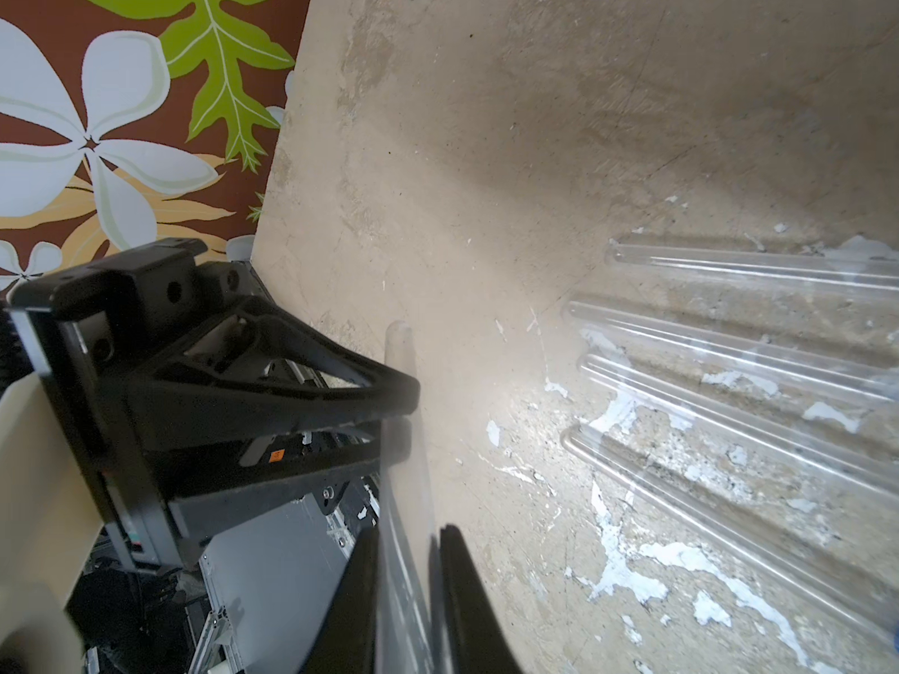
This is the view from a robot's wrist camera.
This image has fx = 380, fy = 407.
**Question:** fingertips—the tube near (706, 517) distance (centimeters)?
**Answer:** 19 cm

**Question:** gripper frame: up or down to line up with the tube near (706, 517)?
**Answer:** down

